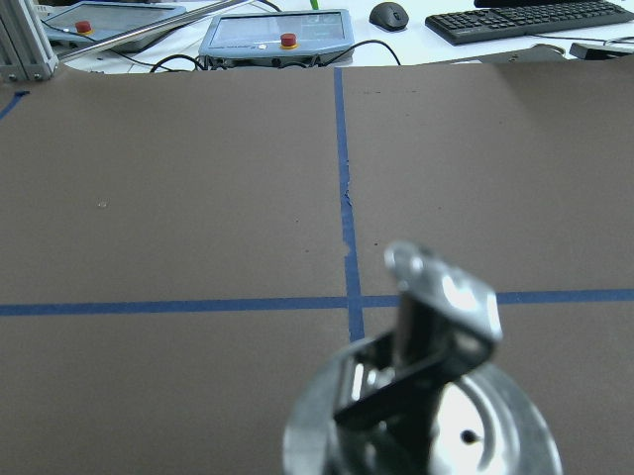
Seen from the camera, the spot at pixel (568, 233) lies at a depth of 14.5 inches.
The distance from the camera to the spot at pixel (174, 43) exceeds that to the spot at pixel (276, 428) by 28.2 inches.
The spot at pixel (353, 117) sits 20.3 inches from the camera.
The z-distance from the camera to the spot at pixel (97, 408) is 10.5 inches.
